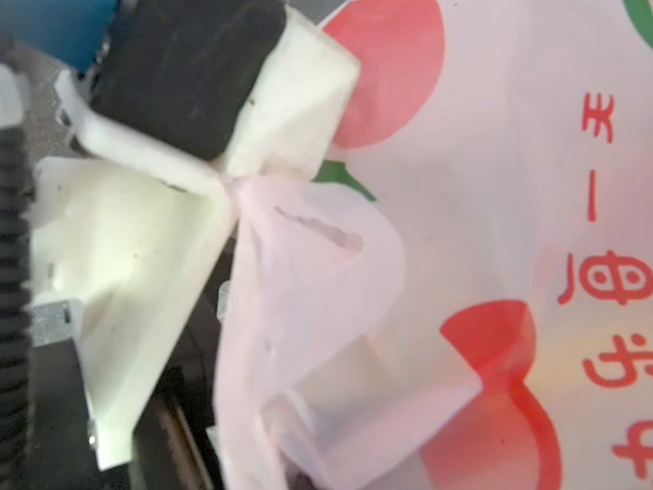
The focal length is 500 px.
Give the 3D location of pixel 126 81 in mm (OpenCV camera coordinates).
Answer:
(-31, -23, 73)

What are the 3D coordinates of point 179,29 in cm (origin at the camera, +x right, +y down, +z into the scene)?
(-2.3, -3.1, 7.4)

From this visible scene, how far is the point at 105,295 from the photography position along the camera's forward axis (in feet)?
0.32

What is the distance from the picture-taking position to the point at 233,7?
77mm

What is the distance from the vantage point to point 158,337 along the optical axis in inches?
3.69

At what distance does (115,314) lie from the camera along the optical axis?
0.322 feet

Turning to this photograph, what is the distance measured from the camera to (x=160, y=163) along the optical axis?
0.08 meters

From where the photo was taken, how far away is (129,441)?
0.10m

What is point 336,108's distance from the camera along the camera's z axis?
3.66 inches

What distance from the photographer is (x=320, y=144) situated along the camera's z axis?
0.10 metres

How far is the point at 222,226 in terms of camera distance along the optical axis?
88 mm
